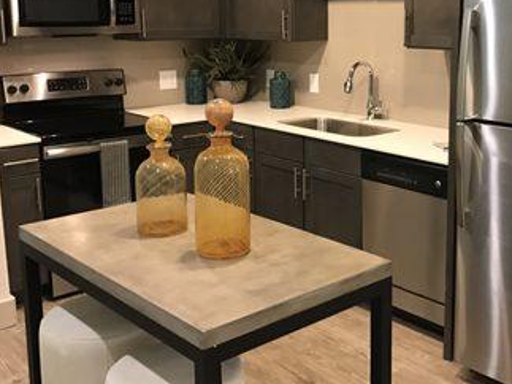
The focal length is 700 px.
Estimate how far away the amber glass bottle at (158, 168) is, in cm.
215.6
